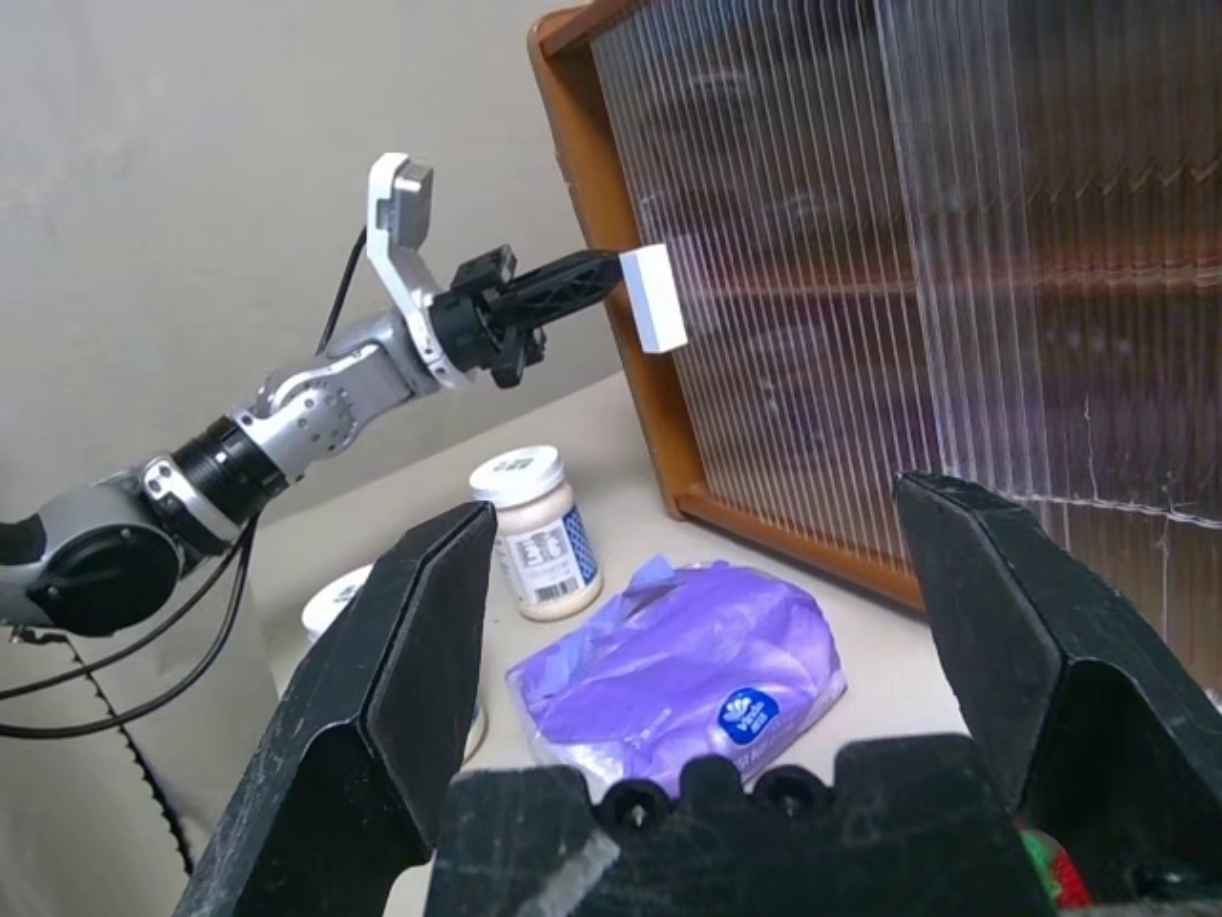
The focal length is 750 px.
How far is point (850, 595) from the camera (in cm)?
39.3
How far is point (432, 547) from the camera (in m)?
0.090
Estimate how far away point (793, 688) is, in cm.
29.3
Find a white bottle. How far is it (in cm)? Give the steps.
Location: (545, 554)
Edges: (509, 453), (567, 616)
Size in the image = sqrt((567 - 509)^2 + (616 - 453)^2) = 173 px
Actual size: about 10.4 cm
Distance = focal length * actual size / size in the image = 750 * 10.4 / 173 = 45.1 cm
